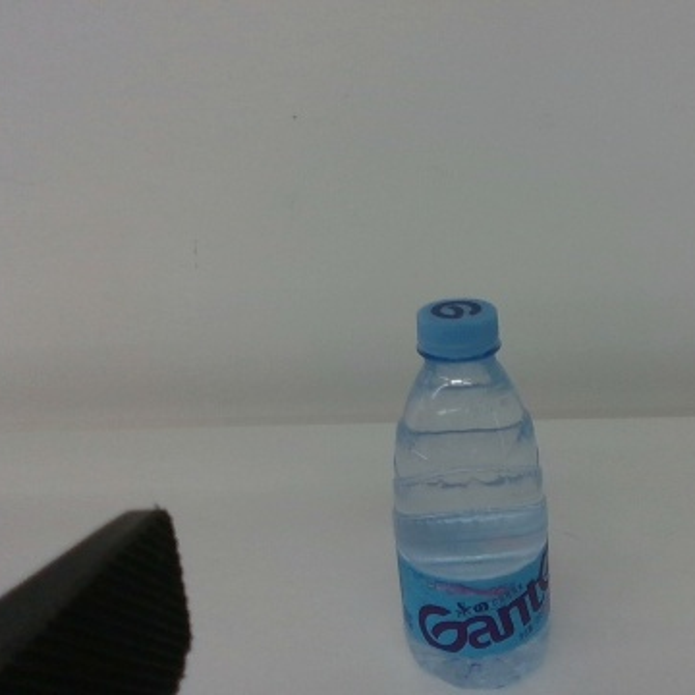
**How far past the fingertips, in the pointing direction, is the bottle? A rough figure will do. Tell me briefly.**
Around 8in forward.

